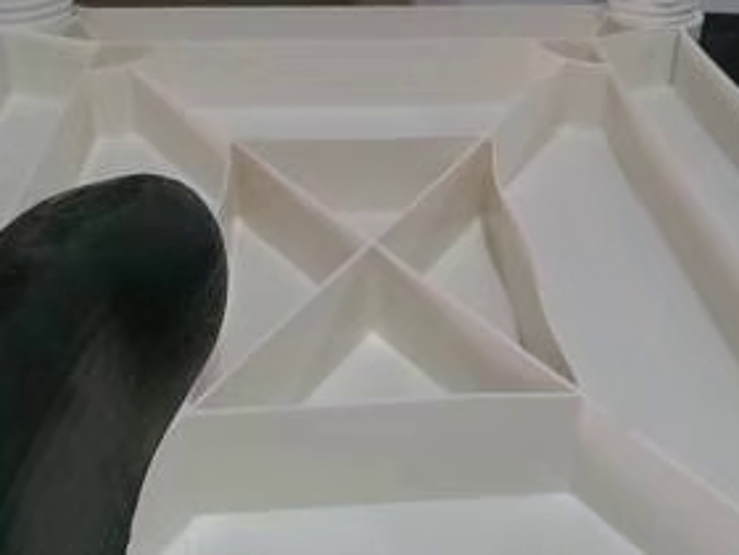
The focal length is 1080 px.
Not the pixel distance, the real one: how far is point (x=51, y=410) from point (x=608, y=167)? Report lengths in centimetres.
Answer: 39.1 cm.
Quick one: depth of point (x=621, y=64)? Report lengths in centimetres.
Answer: 49.2 cm.
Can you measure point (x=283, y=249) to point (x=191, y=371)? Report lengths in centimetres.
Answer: 28.1 cm.
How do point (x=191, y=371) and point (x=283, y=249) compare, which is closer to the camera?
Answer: Point (x=191, y=371).
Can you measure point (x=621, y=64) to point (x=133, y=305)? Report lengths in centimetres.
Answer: 44.3 cm.
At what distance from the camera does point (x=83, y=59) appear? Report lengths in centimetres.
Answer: 48.0 cm.
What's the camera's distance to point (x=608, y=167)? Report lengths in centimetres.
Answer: 43.8 cm.
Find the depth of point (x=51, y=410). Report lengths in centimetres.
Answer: 7.0 cm.
